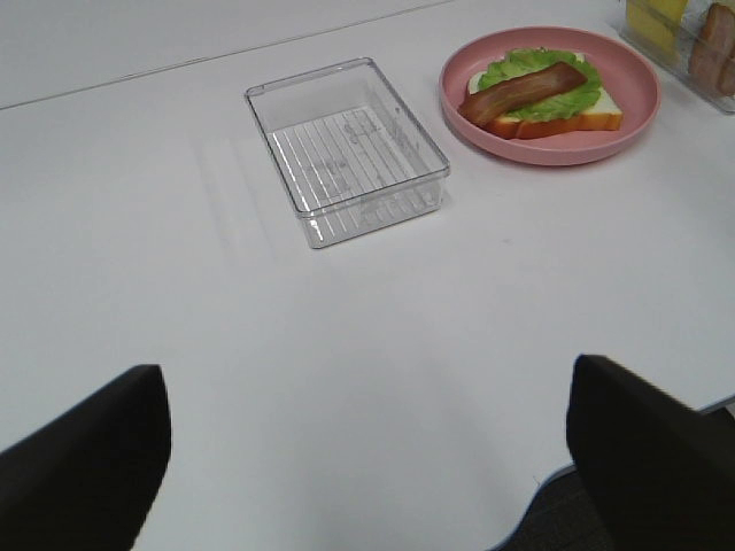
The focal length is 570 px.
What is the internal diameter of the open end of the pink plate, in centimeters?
19

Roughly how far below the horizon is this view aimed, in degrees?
52

